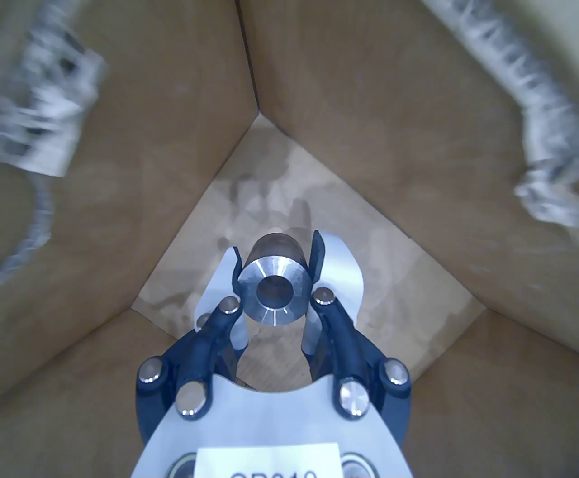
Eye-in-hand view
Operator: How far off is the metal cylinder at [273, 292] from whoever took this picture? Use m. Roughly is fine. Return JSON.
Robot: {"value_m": 0.11}
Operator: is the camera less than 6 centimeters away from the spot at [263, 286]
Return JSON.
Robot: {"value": false}
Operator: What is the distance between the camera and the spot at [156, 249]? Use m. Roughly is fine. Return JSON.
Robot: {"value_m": 0.18}
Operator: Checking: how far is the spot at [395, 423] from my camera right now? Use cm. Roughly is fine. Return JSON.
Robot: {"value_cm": 6}
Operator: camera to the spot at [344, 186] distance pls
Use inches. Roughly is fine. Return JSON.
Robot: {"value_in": 8}
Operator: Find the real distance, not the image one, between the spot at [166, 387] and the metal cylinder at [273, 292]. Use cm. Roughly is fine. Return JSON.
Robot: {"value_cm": 6}
